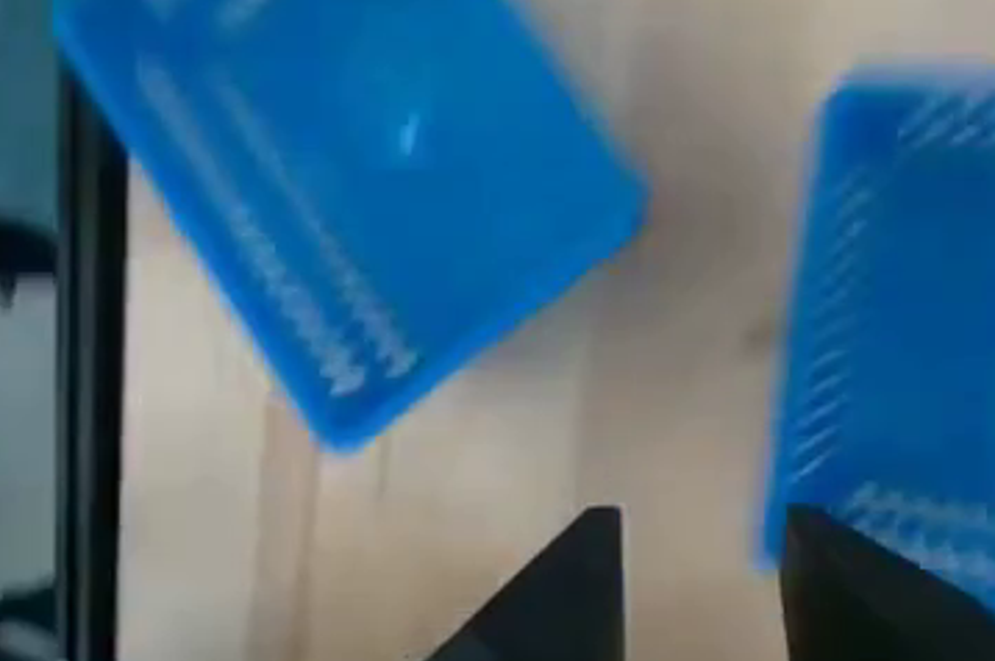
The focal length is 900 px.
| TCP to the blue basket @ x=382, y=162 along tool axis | 20.5 centimeters. |
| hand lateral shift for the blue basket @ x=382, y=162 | Left 9.1 centimeters. |
